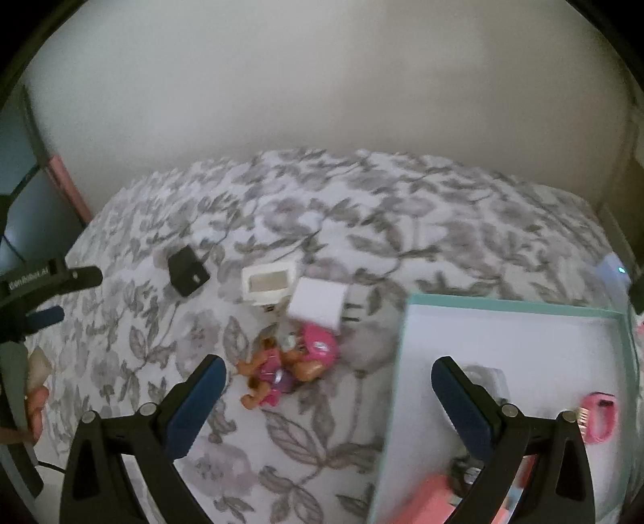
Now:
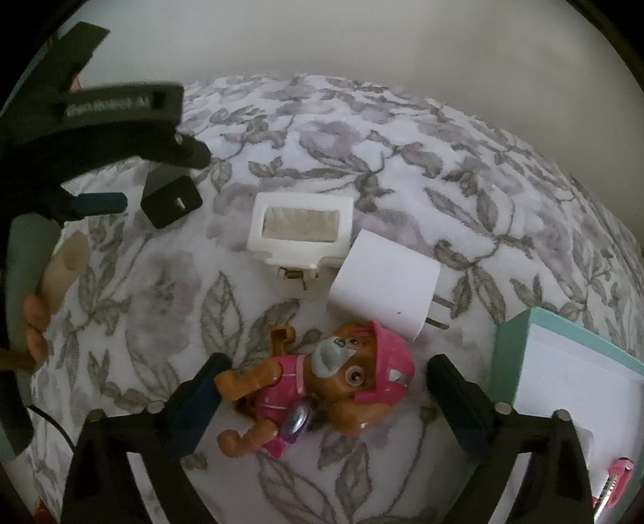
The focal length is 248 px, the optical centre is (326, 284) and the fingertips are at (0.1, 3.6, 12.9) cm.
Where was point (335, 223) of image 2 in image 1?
[286, 277]
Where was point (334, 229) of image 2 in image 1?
[286, 280]
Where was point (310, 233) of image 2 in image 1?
[274, 285]
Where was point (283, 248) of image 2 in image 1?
[260, 296]
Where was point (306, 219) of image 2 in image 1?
[272, 277]
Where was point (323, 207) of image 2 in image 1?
[280, 269]
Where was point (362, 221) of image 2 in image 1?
[308, 269]
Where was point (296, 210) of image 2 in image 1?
[266, 273]
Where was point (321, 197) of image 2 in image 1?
[278, 263]
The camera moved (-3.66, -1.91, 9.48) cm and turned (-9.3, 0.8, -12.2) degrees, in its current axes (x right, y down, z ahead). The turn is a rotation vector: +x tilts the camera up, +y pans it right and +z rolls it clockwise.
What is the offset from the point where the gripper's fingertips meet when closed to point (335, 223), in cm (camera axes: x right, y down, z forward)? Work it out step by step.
Same point in image 1: (286, 277)
Lens distortion: small
With the camera's turn undone = (286, 277) rotated by (9.3, -0.8, 12.2) degrees = (288, 227)
Shift in x = 288 - 335 = -47 px
Pixels from centre = 288 - 326 = -38 px
Depth = (focal length * move right - pixels from centre * move ahead) / shift = (248 * (-3.66) - (-38) * 9.48) / (-47) = (-907.68 - (-360.24)) / (-47) = -547.44 / (-47) = 11.6 cm
Right of the camera = (x - centre x) * depth / focal length = (335 - 326) * 11.6 / 248 = 0.4 cm
Down from the camera = (y - centre y) * depth / focal length = (223 - 284) * 11.6 / 248 = -2.9 cm
Offset = (right, down, depth) - fingertips = (0.4, -2.9, 11.6) - (0.1, 3.6, 12.9) = (0.3, -6.5, -1.3) cm
Would the fingertips close on that exact spot? no
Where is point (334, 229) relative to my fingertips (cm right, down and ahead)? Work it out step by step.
Same point in image 1: (286, 280)
Lens distortion: small
With the camera's turn undone = (286, 280) rotated by (9.3, -0.8, 12.2) degrees = (288, 231)
Shift in x = 288 - 334 = -46 px
Pixels from centre = 288 - 326 = -38 px
Depth = (focal length * move right - pixels from centre * move ahead) / shift = (248 * (-3.66) - (-38) * 9.48) / (-46) = (-907.68 - (-360.24)) / (-46) = -547.44 / (-46) = 11.9 cm
Right of the camera = (x - centre x) * depth / focal length = (334 - 326) * 11.9 / 248 = 0.4 cm
Down from the camera = (y - centre y) * depth / focal length = (229 - 284) * 11.9 / 248 = -2.6 cm
Offset = (right, down, depth) - fingertips = (0.4, -2.6, 11.9) - (0.1, 3.6, 12.9) = (0.3, -6.2, -1.0) cm
Would the fingertips close on that exact spot? no
